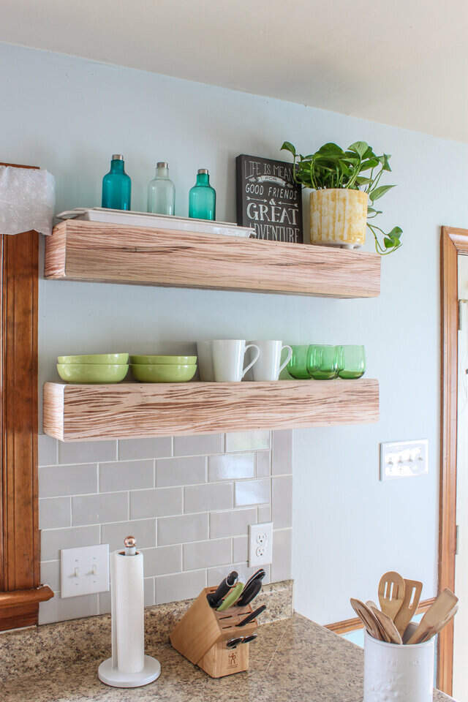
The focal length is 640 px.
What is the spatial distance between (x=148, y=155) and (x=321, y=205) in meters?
0.48

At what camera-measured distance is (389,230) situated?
6.71ft

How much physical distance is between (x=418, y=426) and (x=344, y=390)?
0.56 metres

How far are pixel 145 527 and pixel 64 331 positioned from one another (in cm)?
53

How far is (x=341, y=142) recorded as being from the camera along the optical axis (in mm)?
1953

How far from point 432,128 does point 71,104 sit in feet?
3.83

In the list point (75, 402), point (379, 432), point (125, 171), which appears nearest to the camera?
point (75, 402)

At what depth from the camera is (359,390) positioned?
170cm

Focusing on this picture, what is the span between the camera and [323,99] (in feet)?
6.03

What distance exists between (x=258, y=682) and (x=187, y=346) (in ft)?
2.67

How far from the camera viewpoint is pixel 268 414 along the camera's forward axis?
156cm

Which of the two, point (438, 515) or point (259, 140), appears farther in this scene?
point (438, 515)

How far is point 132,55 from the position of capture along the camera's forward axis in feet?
5.09

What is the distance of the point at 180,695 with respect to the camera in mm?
1351

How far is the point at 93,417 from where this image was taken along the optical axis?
4.45 ft

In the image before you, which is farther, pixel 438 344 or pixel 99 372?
pixel 438 344

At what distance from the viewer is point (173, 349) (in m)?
1.67

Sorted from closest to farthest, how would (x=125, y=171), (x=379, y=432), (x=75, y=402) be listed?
1. (x=75, y=402)
2. (x=125, y=171)
3. (x=379, y=432)

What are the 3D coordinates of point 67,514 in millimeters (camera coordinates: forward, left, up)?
(1528, 397, -390)

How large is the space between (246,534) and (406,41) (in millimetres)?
1300

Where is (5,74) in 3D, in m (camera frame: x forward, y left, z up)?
(1.47, 0.53, 0.64)

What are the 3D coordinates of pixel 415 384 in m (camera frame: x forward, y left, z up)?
(2.10, -0.60, -0.11)
